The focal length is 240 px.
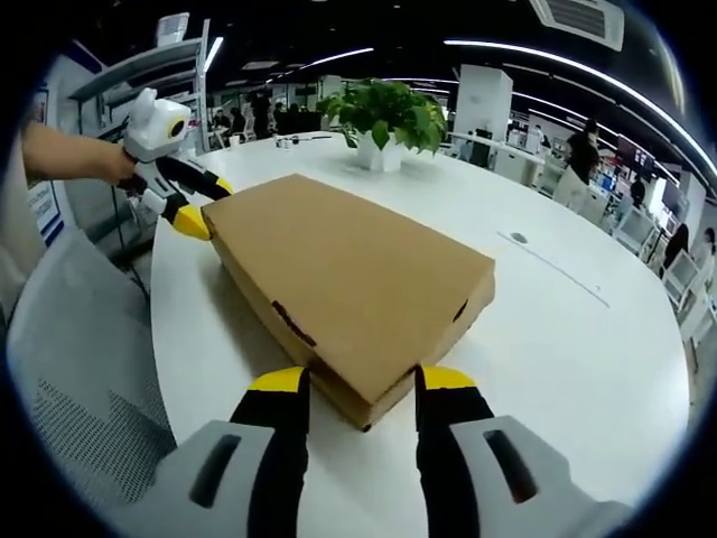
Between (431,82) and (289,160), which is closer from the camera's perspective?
(289,160)

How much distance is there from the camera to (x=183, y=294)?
25.0 centimetres

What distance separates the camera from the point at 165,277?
27.1 centimetres

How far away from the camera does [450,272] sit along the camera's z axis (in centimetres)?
15.0

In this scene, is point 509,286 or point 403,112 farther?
point 403,112

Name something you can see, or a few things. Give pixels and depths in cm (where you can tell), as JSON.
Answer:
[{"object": "grey mesh chair", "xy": [66, 370]}, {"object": "socket strip", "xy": [561, 268], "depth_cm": 32.7}]

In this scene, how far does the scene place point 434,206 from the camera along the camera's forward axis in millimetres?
484

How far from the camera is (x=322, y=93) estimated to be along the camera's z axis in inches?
204.64

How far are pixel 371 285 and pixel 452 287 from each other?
0.168 feet

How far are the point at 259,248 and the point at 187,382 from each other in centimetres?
15.2

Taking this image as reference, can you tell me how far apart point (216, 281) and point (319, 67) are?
23.205 feet

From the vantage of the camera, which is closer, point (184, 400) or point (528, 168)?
point (184, 400)

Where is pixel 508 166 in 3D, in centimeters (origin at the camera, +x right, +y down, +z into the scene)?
(186.1, -123.9, 235.4)

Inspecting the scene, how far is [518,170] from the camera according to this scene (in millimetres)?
2272

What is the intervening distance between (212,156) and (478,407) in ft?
4.89

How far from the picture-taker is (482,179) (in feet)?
2.38

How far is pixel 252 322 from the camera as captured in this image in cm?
22.8

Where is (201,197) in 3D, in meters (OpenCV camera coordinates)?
(-0.433, -0.184, 0.522)
